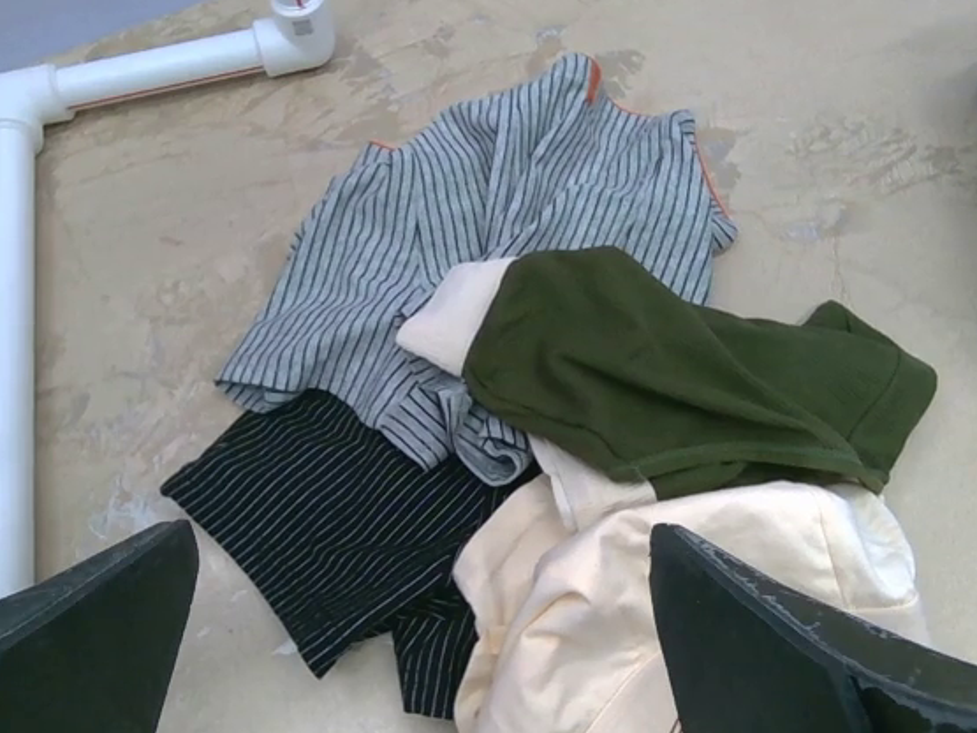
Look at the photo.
Which half of the picture (left or right) would you mask so that the part of the olive-green garment @ (697,399) disappears?
[A] left
[B] right
-> [B] right
Pushed sideways the short way to the frame's border, which border does the olive-green garment @ (697,399) hit, left or right?
[A] left
[B] right
-> [B] right
